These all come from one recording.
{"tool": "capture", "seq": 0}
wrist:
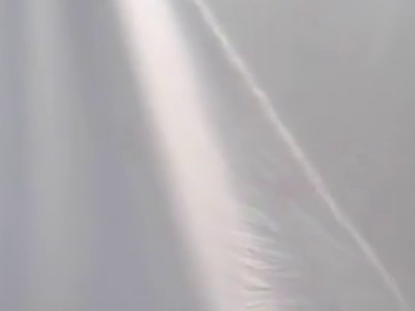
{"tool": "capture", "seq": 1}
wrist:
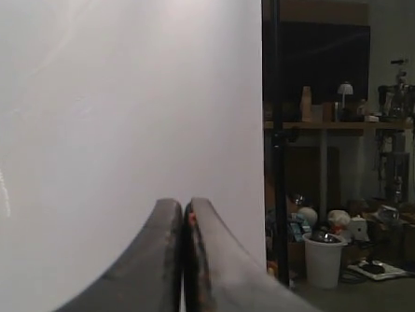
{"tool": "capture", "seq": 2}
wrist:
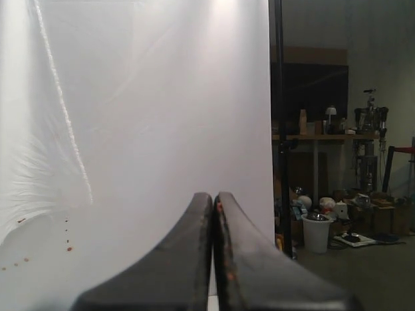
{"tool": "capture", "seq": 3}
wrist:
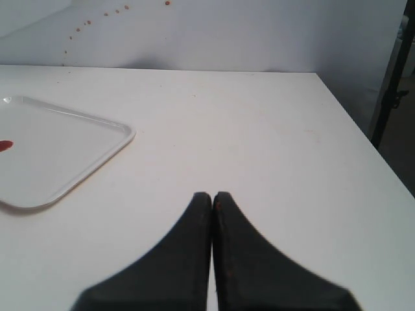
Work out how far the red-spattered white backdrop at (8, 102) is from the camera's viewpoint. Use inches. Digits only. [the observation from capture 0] 29.5
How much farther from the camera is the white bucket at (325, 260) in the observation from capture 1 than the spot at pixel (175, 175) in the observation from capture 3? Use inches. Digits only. 103.9
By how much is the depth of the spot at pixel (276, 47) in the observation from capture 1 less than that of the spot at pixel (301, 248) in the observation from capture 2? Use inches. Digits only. 90.5
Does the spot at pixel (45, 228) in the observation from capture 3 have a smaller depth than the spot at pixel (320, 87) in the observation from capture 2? Yes.
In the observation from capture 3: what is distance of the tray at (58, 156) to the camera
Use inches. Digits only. 17.0
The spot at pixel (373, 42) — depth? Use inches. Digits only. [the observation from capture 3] 26.2
